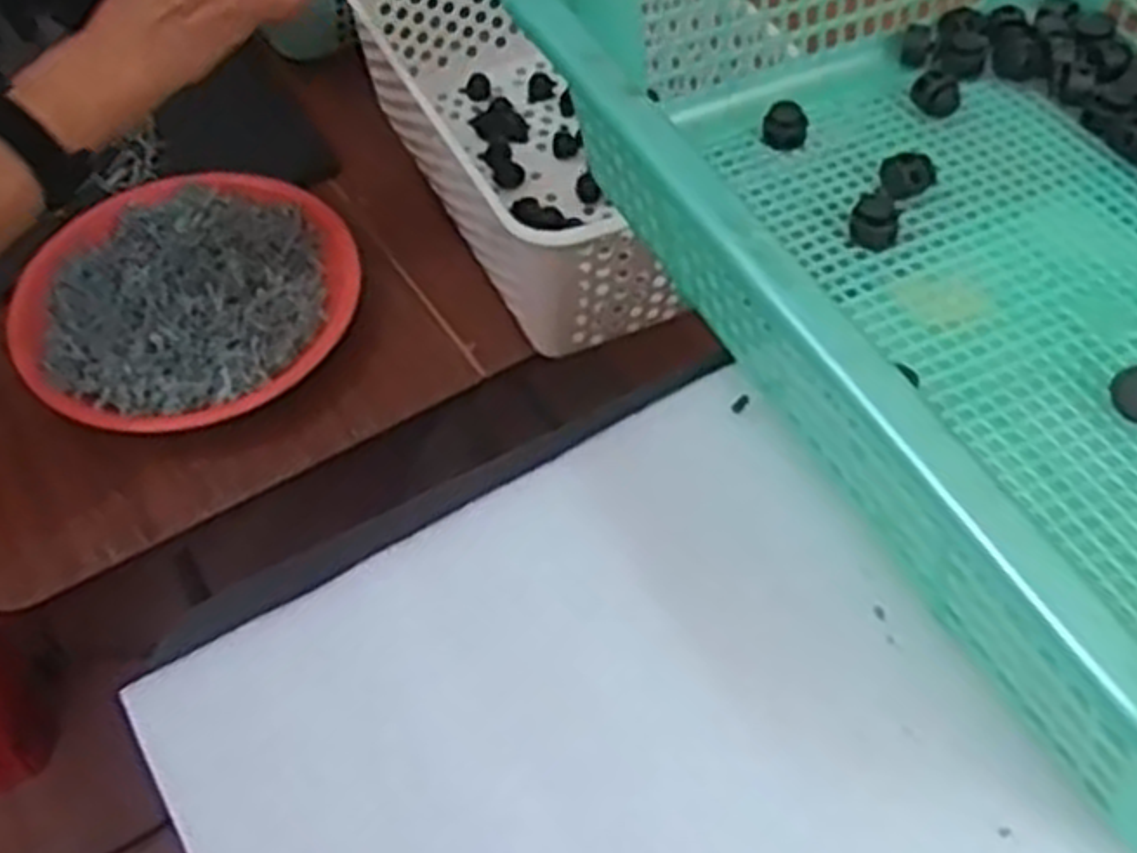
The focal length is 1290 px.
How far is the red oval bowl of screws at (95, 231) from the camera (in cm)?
74.6
